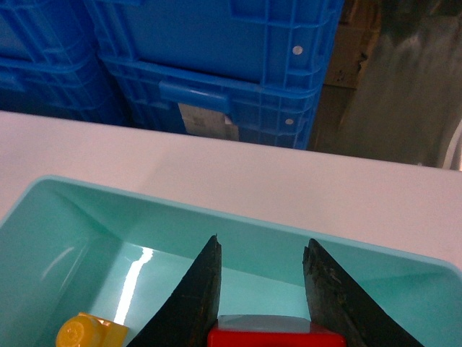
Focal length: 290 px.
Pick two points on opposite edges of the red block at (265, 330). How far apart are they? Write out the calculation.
Real span: about 3.2 cm
Endpoints: (211, 330), (329, 330)
Span in the image = 329 - 211 = 118 px
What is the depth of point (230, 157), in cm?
36.6
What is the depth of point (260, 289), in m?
0.266
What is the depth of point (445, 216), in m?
0.309
